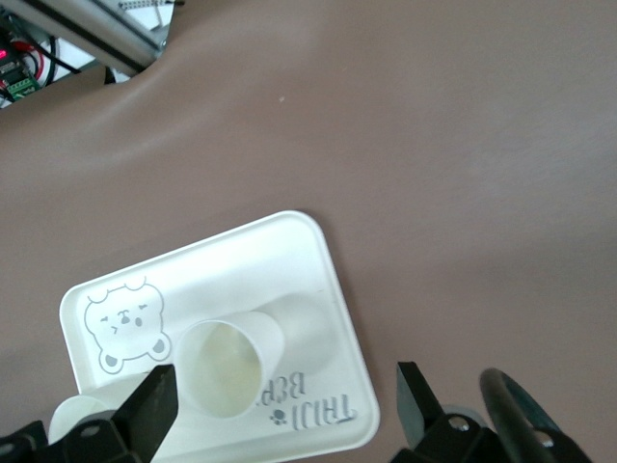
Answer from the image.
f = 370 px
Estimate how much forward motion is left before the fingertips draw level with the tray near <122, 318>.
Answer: 23.2 cm
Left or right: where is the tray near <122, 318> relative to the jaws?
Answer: Left
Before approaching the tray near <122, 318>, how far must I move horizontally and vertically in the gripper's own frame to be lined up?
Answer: Left: 19.0 cm; down: 6.0 cm
